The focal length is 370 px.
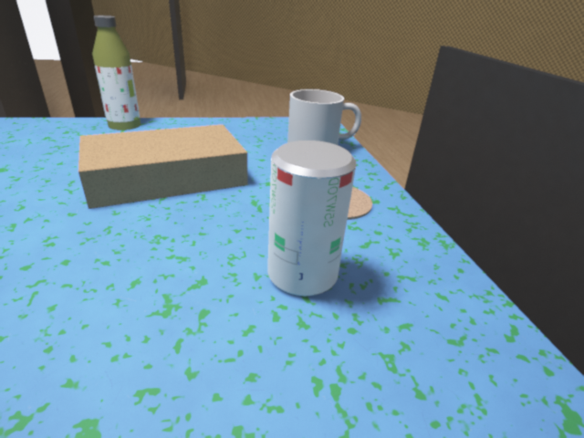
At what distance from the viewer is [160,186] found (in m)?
0.444

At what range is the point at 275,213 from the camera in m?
0.293

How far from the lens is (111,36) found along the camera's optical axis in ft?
1.887

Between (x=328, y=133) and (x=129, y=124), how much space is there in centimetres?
34.9

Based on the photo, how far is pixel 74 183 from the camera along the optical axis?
47.1 cm

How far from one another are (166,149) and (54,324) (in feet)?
0.809

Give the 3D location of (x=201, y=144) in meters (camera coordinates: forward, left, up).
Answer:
(0.481, 0.119, 0.097)

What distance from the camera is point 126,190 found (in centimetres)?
42.9

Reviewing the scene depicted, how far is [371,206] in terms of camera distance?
46.0 centimetres

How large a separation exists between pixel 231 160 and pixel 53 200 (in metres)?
0.214

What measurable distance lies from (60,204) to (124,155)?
9.2 centimetres

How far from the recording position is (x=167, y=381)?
24.8 centimetres

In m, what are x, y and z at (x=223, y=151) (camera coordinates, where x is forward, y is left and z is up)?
(0.465, 0.087, 0.085)

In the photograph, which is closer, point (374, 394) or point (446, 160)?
point (374, 394)

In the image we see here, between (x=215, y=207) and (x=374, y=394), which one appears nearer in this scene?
(x=374, y=394)

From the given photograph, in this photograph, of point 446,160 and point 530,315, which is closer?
point 530,315

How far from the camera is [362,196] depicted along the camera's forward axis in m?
0.480

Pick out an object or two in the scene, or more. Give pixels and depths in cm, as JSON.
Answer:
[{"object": "bottle", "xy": [115, 77], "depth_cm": 59.5}, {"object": "can", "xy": [308, 214], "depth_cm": 27.5}, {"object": "box", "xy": [159, 164], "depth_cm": 43.0}, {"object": "mug", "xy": [318, 116], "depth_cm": 55.2}]
